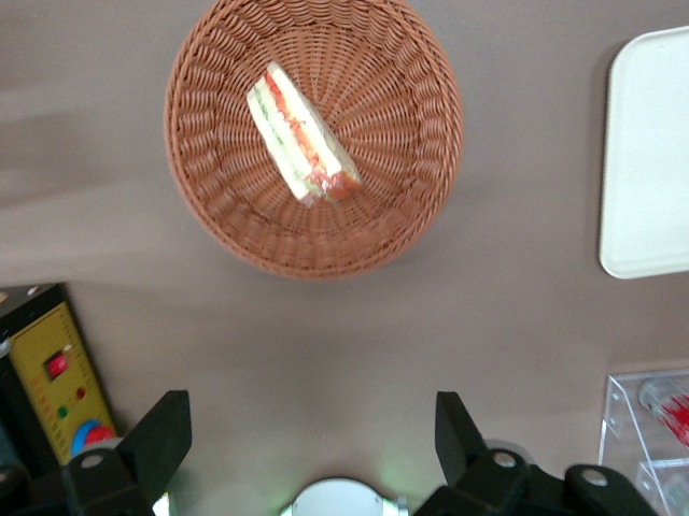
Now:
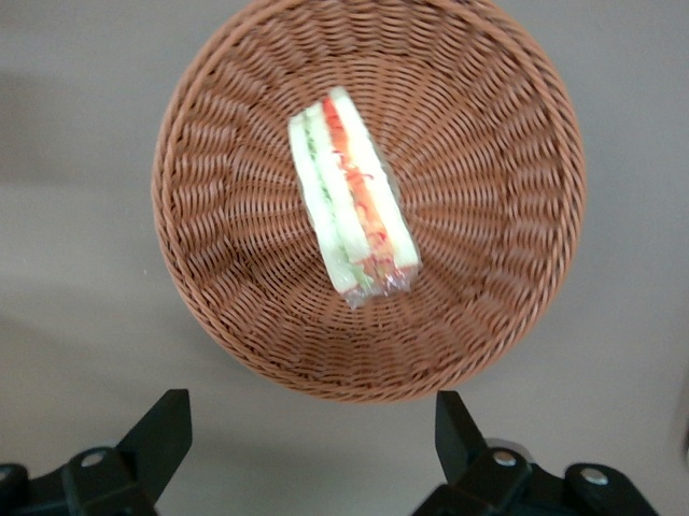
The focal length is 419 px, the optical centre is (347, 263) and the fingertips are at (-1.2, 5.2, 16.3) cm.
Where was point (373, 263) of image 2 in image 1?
[314, 176]
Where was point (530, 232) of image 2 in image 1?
[433, 129]
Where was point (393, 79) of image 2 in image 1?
[310, 43]
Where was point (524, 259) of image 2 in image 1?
[434, 149]
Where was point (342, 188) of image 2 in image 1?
[288, 134]
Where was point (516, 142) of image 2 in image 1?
[407, 66]
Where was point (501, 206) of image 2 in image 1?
[412, 115]
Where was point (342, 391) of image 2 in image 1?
[333, 271]
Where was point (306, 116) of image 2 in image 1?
[256, 89]
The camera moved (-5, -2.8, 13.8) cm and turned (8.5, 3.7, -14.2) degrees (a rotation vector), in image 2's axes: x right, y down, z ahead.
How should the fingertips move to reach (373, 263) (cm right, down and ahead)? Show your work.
In image 1: (314, 176)
Lens distortion: small
Without the rotation = (314, 176) rotated by (-8.5, -3.7, 14.2) degrees = (302, 230)
Shift in x = 302 − 373 = -71 px
Pixels from centre = 302 − 347 = -45 px
Depth = (focal length × move right − pixels from centre × move ahead) ÷ shift = (419 × (-5) − (-45) × 13.8) ÷ (-71) = (-2095 − (-621)) ÷ (-71) = -1474 ÷ (-71) = 20.8 cm
Right of the camera = (x − centre x) × depth ÷ focal length = (373 − 347) × 20.8 ÷ 419 = 1.3 cm
Down from the camera = (y − centre y) × depth ÷ focal length = (263 − 263) × 20.8 ÷ 419 = 0.0 cm
Offset = (right, down, depth) − fingertips = (1.3, 0.0, 20.8) − (-1.2, 5.2, 16.3) = (2.5, -5.2, 4.5) cm
Between the fingers? no
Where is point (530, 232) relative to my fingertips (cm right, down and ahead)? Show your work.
In image 1: (433, 129)
Lens distortion: small
Without the rotation = (433, 129) rotated by (-8.5, -3.7, 14.2) degrees = (424, 216)
Shift in x = 424 − 530 = -106 px
Pixels from centre = 424 − 347 = 77 px
Depth = (focal length × move right − pixels from centre × move ahead) ÷ shift = (419 × (-5) − 77 × 13.8) ÷ (-106) = (-2095 − 1062.6) ÷ (-106) = -3157.6 ÷ (-106) = 29.8 cm
Right of the camera = (x − centre x) × depth ÷ focal length = (530 − 347) × 29.8 ÷ 419 = 13.0 cm
Down from the camera = (y − centre y) × depth ÷ focal length = (232 − 263) × 29.8 ÷ 419 = -2.2 cm
Offset = (right, down, depth) − fingertips = (13.0, -2.2, 29.8) − (-1.2, 5.2, 16.3) = (14.2, -7.4, 13.5) cm
Between the fingers? no
